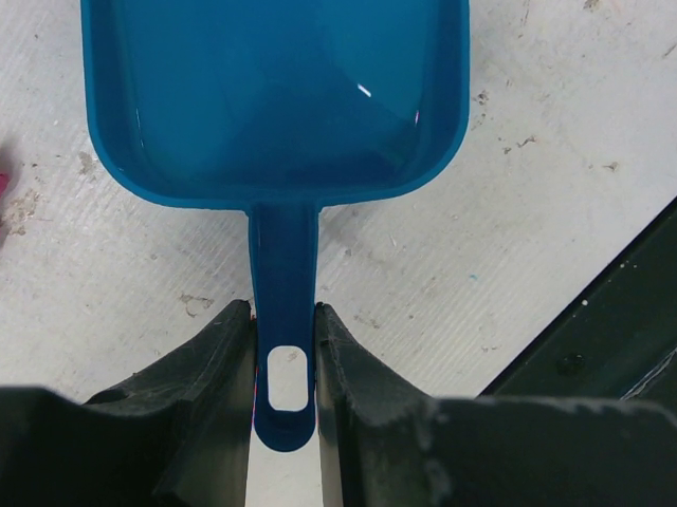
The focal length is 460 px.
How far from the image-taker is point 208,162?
15.3 cm

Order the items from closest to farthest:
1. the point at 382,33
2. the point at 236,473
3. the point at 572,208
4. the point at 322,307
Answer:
the point at 236,473 < the point at 322,307 < the point at 382,33 < the point at 572,208

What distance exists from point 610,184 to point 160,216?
0.201m

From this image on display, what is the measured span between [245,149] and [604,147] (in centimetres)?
16.0

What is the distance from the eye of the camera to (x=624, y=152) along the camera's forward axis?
0.705 ft

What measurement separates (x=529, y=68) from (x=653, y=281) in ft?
0.421

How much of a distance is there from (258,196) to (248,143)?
2.9 centimetres

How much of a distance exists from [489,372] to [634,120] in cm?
13.3

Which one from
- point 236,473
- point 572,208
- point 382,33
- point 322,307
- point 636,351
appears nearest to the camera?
point 236,473

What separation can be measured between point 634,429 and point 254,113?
14.2cm

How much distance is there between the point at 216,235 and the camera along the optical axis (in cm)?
19.1

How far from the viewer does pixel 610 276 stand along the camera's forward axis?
0.775 ft

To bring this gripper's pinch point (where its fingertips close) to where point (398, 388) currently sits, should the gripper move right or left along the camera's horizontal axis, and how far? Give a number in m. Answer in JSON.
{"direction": "right", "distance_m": 0.029}

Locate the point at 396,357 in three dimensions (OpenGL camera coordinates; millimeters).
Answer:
(28, -51, -228)

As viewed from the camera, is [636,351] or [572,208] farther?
[636,351]

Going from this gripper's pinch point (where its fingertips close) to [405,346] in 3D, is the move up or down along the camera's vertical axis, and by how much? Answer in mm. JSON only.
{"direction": "down", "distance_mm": 27}

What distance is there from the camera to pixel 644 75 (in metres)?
0.205

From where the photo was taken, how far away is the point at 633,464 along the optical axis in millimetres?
32

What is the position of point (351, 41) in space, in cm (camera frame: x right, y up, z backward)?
(0.4, 7.1, -15.6)

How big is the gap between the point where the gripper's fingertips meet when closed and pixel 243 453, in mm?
45

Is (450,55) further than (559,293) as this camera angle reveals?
No

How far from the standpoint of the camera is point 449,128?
14.4cm

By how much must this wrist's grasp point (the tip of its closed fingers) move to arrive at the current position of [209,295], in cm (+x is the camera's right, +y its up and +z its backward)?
(-3.9, 0.0, -5.1)

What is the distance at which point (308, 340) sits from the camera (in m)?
0.137

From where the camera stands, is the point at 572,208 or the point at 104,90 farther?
the point at 572,208

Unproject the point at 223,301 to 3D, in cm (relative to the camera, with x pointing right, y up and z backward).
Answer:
(-5.2, -2.2, -20.1)

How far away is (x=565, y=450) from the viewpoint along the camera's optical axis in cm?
3.2
